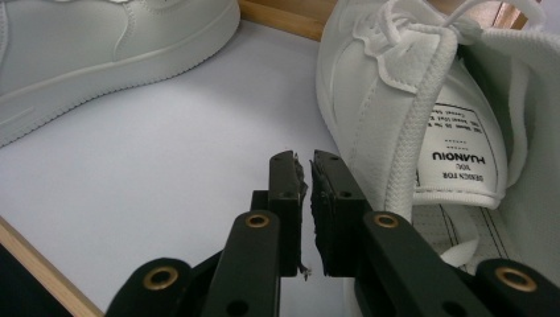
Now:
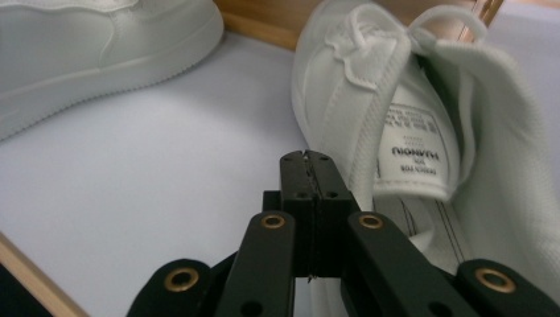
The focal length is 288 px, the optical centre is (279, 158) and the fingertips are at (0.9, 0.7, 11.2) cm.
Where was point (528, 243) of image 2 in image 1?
out of view
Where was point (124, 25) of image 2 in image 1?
[138, 15]
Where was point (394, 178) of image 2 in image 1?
[436, 187]
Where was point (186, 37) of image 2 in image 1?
[204, 27]
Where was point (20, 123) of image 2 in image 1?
[35, 121]
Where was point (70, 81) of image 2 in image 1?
[84, 76]
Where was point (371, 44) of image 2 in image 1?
[409, 40]
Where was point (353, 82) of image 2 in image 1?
[389, 84]
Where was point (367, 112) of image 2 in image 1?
[406, 117]
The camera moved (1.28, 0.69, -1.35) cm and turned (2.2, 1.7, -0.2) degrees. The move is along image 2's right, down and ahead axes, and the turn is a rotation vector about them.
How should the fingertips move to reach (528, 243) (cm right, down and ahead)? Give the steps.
Match in image 1: out of view, so can't triangulate
Depth ≈ 10.5 cm
Right of the camera ≈ 9.2 cm
Down from the camera ≈ 3.2 cm
From the fingertips = (right, down, depth) − fingertips = (9.2, 3.2, 10.5) − (0.9, 0.7, 11.2) = (8.3, 2.5, -0.7) cm
If I closed now, would that point be between the fingertips? no
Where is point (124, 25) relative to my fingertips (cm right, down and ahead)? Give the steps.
Match in image 1: (138, 15)
Lens distortion: small
Corrected for the turn = (138, 15) rotated by (-2.2, -1.7, 0.2) degrees = (130, 26)
Disparity in x = 130 − 124 = 6 px, too small to triangulate
Depth ≈ 23.4 cm
Right of the camera = (x − centre x) × depth ÷ focal length = (124 − 279) × 23.4 ÷ 288 = -12.6 cm
Down from the camera = (y − centre y) × depth ÷ focal length = (25 − 158) × 23.4 ÷ 288 = -10.8 cm
From the fingertips = (right, down, depth) − fingertips = (-12.6, -10.8, 23.4) − (0.9, 0.7, 11.2) = (-13.5, -11.5, 12.2) cm
If I closed now, would that point be between the fingertips? no
